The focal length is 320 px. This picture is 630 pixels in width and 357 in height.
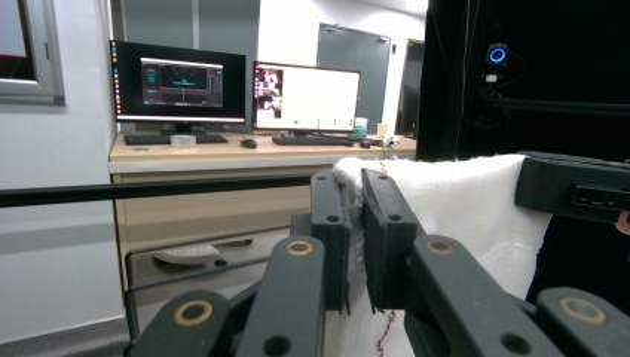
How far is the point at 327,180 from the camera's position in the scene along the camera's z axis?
0.10 meters

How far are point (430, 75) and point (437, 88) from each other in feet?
0.24

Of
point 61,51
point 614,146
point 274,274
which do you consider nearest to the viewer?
point 274,274

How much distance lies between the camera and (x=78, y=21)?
0.99 m

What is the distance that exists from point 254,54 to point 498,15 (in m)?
1.25

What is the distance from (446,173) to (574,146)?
1417mm

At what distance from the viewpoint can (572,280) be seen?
1.21 m

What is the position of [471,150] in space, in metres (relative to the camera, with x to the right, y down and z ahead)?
(0.745, -0.127, 1.513)

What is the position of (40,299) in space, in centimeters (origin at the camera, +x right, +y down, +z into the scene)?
(-97.4, 43.5, 113.9)

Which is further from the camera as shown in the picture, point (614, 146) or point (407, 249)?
point (614, 146)

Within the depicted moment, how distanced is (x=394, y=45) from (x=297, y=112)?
416.2 cm

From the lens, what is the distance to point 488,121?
1451 mm

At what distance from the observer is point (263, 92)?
169.8cm

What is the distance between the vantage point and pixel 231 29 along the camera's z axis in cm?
178.9

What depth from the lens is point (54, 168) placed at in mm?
1056

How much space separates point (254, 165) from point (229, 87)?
1.729 feet

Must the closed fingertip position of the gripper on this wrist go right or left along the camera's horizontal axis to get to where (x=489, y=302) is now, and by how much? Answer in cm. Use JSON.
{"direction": "right", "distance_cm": 1.8}

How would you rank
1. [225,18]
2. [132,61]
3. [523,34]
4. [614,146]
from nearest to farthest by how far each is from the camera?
1. [614,146]
2. [523,34]
3. [132,61]
4. [225,18]

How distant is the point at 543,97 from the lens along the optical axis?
1283mm

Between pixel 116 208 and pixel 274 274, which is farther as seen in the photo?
pixel 116 208

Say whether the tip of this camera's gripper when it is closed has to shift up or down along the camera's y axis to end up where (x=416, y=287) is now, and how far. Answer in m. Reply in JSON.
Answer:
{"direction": "down", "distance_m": 0.018}

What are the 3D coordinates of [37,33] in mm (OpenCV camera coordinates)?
(-820, -428, 949)

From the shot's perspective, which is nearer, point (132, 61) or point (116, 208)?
point (116, 208)

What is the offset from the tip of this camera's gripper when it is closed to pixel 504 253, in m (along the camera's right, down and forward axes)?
(0.081, 0.030, 0.042)

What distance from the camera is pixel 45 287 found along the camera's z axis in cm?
113.6

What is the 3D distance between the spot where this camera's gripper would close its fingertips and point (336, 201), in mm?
27

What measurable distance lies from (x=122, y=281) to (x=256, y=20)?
150.0 centimetres
